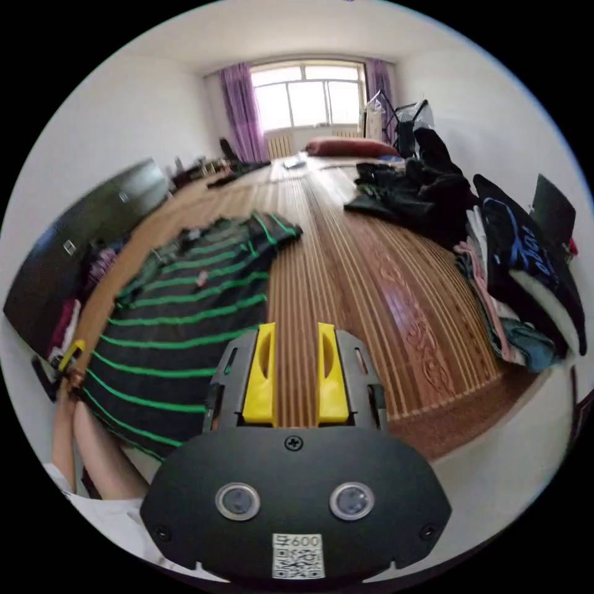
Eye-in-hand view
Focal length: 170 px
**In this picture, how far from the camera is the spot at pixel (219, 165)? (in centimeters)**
Around 259.1 centimeters

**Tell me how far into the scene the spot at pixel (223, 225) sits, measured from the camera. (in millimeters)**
Around 722 millimeters

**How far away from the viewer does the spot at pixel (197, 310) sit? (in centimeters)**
Around 44.7 centimeters

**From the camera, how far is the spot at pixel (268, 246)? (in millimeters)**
Around 514 millimeters

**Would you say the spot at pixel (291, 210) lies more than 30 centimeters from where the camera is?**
Yes

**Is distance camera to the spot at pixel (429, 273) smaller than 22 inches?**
Yes

